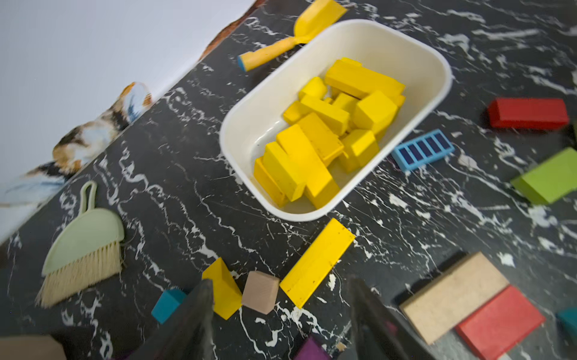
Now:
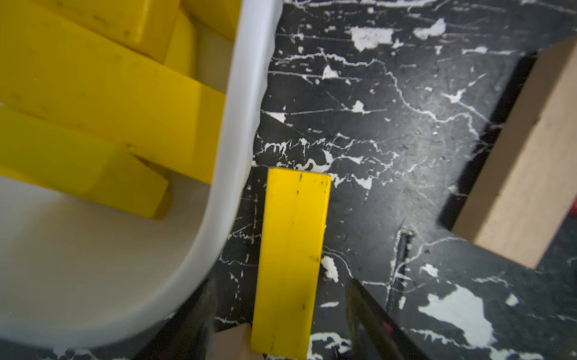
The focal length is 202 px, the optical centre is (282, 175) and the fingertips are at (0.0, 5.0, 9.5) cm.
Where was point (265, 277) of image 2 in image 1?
[305, 257]
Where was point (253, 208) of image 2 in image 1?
[314, 230]
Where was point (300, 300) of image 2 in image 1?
[314, 278]
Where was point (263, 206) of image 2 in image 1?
[320, 231]
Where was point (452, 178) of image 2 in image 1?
[409, 281]
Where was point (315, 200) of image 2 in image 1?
[343, 241]
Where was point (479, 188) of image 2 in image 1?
[419, 292]
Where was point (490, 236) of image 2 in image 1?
[412, 311]
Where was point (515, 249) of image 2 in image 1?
[423, 326]
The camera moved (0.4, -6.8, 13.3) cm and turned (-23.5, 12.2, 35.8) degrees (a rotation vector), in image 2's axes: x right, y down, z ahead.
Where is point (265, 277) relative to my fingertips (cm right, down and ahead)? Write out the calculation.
Same point in image 1: (305, 257)
Lens distortion: small
Without the rotation = (305, 257) rotated by (23.5, -12.2, -35.8) degrees = (280, 161)
Shift in y = 161 - 277 = -116 px
Pixels from centre = 161 - 175 = -14 px
Depth = (focal length * move down - pixels from centre * move ahead) / shift = (202 * (-6.8) - (-14) * 13.3) / (-116) = (-1373.6 - (-186.2)) / (-116) = -1187.4 / (-116) = 10.2 cm
Right of the camera: about -0.9 cm
Down from the camera: about 4.8 cm
Offset = (right, down, depth) - fingertips = (-0.9, 4.8, 10.2) - (0.0, 5.0, 9.5) = (-0.9, -0.2, 0.7) cm
If I closed now, would that point be between the fingertips? maybe
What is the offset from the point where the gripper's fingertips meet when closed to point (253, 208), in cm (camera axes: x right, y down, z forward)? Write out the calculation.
Same point in image 1: (314, 230)
Lens distortion: small
Without the rotation = (314, 230) rotated by (23.5, -12.2, -35.8) degrees = (273, 135)
Shift in y = 135 - 208 = -73 px
Pixels from centre = 135 - 175 = -40 px
Depth = (focal length * move down - pixels from centre * move ahead) / shift = (202 * (-6.8) - (-40) * 13.3) / (-73) = (-1373.6 - (-532)) / (-73) = -841.6 / (-73) = 11.5 cm
Right of the camera = (x - centre x) * depth / focal length = (253 - 282) * 11.5 / 202 = -1.7 cm
Down from the camera = (y - centre y) * depth / focal length = (208 - 175) * 11.5 / 202 = 1.9 cm
Offset = (right, down, depth) - fingertips = (-1.7, 1.9, 11.5) - (0.0, 5.0, 9.5) = (-1.7, -3.1, 2.0) cm
If I closed now, would that point be between the fingertips? no
